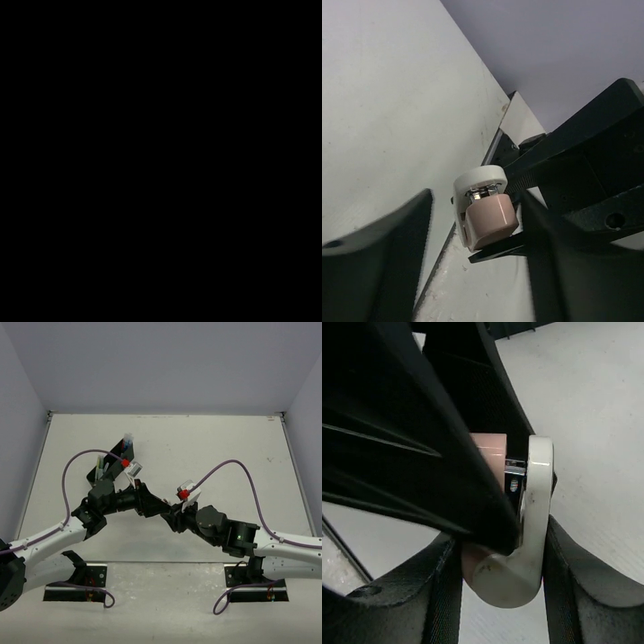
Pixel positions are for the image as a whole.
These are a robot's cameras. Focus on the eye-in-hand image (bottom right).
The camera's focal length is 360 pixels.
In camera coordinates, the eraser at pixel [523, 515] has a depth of 0.118 m.
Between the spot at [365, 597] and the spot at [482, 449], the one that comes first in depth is the spot at [365, 597].
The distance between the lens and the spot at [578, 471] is 0.346 m.
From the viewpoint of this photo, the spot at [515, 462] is 0.123 m away.
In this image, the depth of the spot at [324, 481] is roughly 0.106 m.
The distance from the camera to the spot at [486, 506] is 0.111 m.
